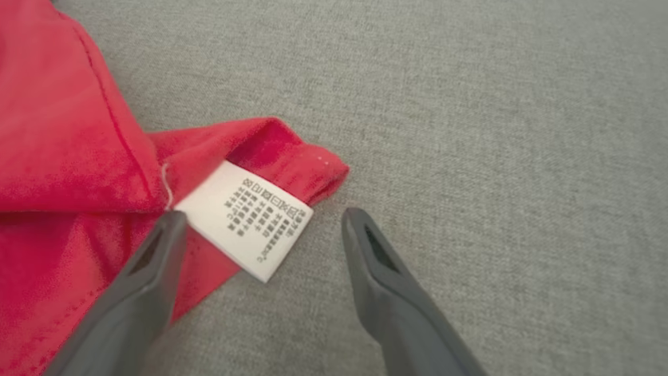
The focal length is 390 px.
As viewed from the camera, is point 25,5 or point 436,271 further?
point 25,5

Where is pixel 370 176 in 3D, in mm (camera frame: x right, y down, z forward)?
(12, -4, 135)

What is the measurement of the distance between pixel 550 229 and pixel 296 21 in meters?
0.145

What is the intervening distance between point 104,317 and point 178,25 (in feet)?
0.554

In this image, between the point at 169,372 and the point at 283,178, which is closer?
the point at 169,372

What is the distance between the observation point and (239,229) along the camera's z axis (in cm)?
10.8

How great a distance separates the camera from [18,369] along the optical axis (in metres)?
0.089

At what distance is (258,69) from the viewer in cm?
17.0

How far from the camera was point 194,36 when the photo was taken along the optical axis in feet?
0.611

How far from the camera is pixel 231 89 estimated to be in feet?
0.530

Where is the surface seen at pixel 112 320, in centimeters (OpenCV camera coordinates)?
(-4.2, 2.5, 6.7)

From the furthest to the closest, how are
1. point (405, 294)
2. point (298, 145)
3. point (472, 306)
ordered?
point (298, 145) > point (472, 306) > point (405, 294)

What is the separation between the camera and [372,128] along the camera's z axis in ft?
0.489

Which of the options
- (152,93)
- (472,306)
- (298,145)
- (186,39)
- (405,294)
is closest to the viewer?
(405,294)

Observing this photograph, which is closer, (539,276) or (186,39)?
(539,276)

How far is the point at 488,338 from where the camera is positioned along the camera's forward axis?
0.345 feet

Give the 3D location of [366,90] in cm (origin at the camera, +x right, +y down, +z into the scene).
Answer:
(1.3, -3.9, 16.2)

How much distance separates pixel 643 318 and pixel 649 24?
0.159m

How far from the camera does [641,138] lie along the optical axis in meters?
0.150

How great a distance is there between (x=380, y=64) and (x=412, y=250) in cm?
9.0

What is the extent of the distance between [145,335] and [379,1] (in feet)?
0.644

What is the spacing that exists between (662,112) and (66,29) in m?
0.243

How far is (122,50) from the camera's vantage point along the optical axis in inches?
7.04
